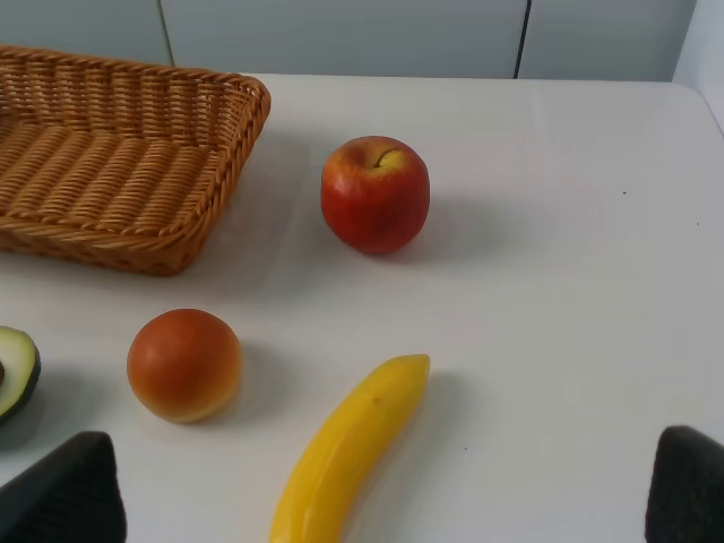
**Question:** Compared with the jaws, is the avocado located at (x=18, y=351) on the left or the right?
[A] left [B] right
**Answer:** A

**Question:** What's the distance from my viewpoint to the avocado located at (x=18, y=351)?
[A] 660 millimeters [B] 412 millimeters
**Answer:** B

